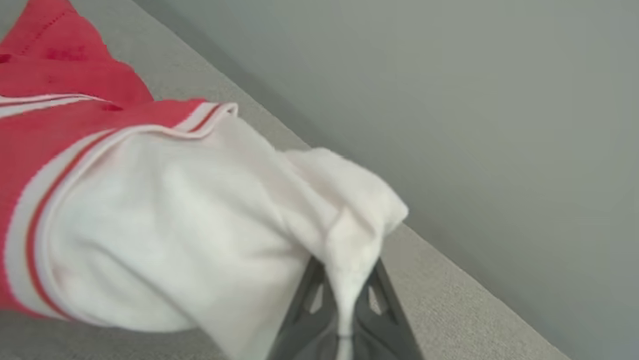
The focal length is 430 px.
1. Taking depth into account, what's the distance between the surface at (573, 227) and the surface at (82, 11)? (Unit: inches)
About 19.6 inches.
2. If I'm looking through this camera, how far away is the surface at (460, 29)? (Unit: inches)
About 16.0 inches.
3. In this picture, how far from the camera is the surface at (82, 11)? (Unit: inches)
About 12.6 inches.
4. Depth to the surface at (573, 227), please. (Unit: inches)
About 17.9 inches.
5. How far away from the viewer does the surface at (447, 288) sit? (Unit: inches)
About 12.9 inches.
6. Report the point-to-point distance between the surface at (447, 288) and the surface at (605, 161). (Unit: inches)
About 8.2 inches.
